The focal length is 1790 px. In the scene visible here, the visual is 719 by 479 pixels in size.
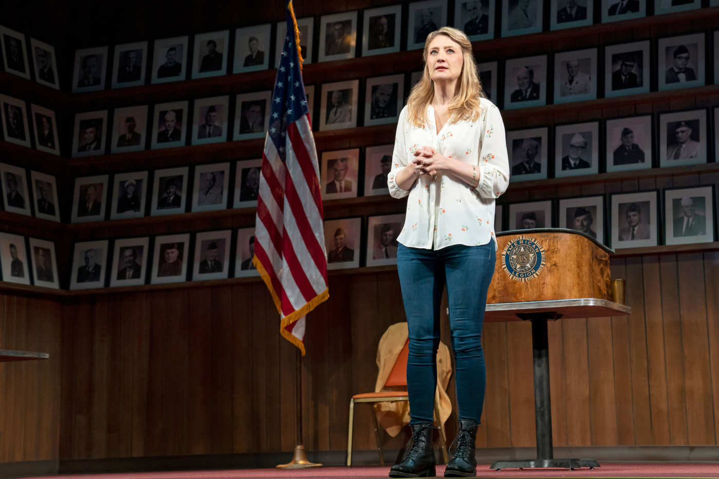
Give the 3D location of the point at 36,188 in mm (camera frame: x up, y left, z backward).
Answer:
(351, 2220, -12266)

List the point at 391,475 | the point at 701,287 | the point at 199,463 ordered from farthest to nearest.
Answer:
the point at 199,463 → the point at 701,287 → the point at 391,475

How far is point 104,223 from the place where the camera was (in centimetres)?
1240

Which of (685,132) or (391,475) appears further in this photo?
(685,132)

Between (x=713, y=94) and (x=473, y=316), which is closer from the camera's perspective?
(x=473, y=316)

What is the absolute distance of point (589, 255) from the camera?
714cm

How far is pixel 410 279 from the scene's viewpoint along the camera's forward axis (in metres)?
5.02

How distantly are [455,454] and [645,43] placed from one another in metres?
6.13

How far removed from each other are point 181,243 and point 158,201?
0.36 meters

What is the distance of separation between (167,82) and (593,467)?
5.83 metres

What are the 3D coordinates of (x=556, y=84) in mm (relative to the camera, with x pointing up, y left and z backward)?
(936, -1194, -10797)

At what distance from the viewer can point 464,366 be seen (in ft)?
16.3

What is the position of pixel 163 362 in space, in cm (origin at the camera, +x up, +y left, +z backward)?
(-83, 133, -1209)

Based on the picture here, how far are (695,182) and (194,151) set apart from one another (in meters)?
3.69

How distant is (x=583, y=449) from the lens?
10.1 meters

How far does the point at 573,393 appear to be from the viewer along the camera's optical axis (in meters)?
10.3

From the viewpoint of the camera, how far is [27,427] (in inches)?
463

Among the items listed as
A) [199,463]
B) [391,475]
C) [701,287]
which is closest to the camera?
[391,475]

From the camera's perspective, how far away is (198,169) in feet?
40.4

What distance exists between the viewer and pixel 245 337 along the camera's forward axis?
11.8m

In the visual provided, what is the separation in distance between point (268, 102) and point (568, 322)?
2.85m

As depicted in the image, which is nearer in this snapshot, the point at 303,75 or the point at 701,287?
the point at 701,287

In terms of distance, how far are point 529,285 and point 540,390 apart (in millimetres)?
544
